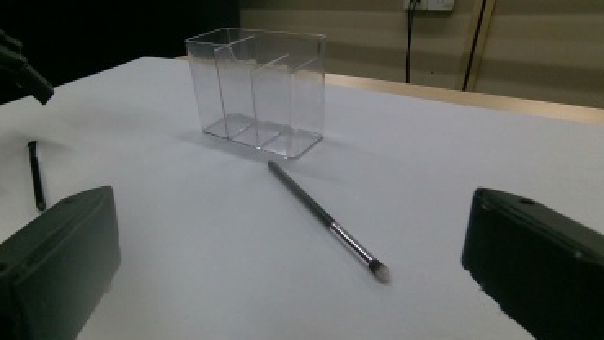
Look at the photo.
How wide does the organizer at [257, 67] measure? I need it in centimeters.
Something like 13.0 centimetres.

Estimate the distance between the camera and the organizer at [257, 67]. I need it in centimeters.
Depth: 30.3 centimetres.

